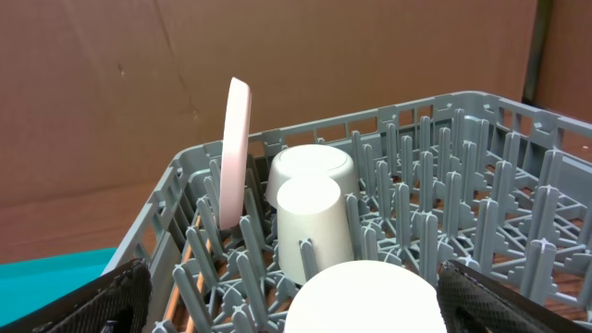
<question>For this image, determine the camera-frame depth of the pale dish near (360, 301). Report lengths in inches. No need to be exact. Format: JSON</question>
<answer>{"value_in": 7}</answer>
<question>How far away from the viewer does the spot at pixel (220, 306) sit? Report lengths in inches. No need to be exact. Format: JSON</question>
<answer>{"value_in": 12}</answer>
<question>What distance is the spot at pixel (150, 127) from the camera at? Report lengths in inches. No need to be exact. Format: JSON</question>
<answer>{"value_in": 23}</answer>
